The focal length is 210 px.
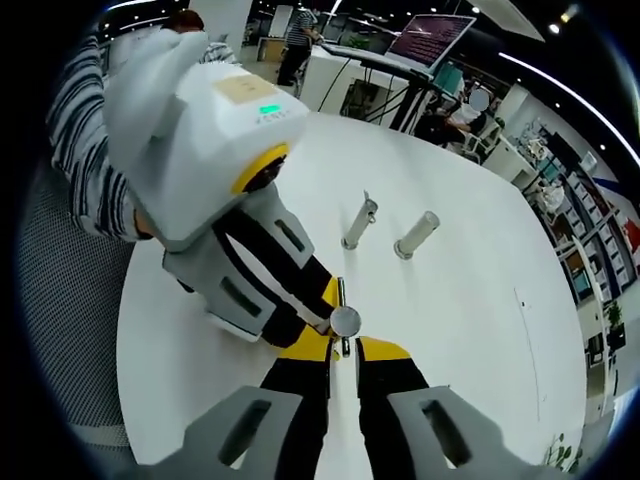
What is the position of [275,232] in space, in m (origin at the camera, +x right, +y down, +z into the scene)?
(-0.036, -0.008, 0.129)

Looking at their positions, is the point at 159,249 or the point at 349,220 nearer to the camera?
the point at 159,249

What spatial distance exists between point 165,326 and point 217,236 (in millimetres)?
122

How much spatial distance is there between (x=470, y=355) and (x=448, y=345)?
0.140 ft

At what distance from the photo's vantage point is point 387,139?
1.410 feet

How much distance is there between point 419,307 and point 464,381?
0.372 feet

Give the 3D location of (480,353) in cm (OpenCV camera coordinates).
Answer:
(18.9, 14.0, 19.5)

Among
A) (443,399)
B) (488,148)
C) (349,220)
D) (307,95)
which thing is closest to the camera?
(443,399)

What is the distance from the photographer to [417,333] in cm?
19.5

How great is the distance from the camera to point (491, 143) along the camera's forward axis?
2380 mm

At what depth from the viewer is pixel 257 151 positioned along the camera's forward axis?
5.9cm

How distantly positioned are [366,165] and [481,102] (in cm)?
249.9

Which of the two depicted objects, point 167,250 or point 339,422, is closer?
point 167,250

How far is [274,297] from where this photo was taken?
115mm

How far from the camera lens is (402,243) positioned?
24.0cm

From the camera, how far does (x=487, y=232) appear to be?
347 mm

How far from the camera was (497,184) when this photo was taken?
56.1 centimetres
